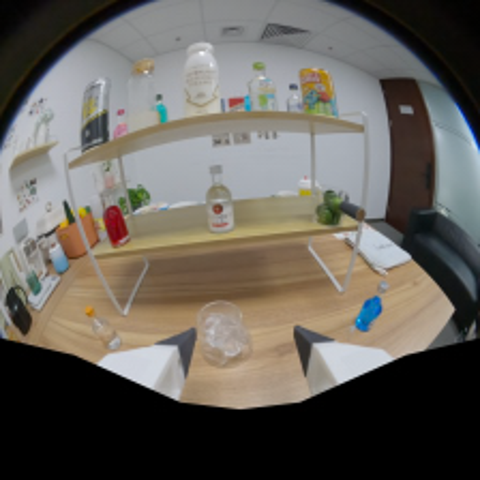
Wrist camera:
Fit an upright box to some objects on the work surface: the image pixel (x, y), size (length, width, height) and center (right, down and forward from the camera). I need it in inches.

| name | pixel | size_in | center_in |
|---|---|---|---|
| clear glass cup | [223, 337] | [2.9, 2.9, 2.8] | [-1.0, 5.8, 9.9] |
| blue bottle | [371, 309] | [1.8, 1.5, 2.5] | [9.0, 5.0, 10.0] |

